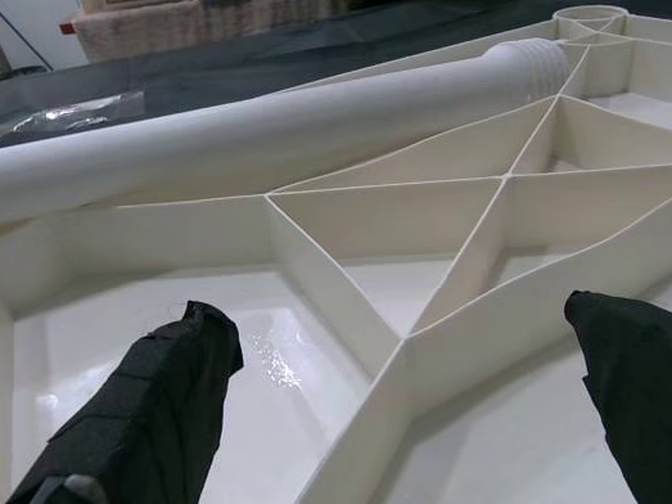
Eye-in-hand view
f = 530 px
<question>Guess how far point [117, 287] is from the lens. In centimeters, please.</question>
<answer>About 22.9 cm.</answer>
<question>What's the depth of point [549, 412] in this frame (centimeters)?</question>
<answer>About 15.1 cm.</answer>
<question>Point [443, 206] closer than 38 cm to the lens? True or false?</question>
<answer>True.</answer>
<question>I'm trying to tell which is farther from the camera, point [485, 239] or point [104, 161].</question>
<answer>Point [104, 161].</answer>
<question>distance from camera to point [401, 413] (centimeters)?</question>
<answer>About 14.9 cm.</answer>
